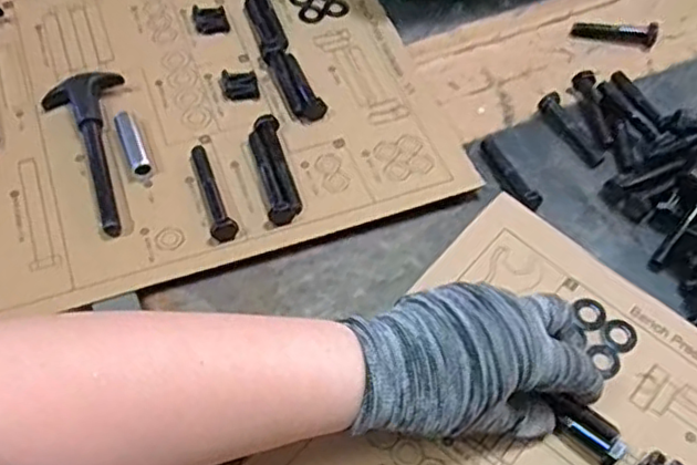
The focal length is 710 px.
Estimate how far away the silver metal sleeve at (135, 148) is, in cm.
47.0
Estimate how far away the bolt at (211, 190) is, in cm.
45.4
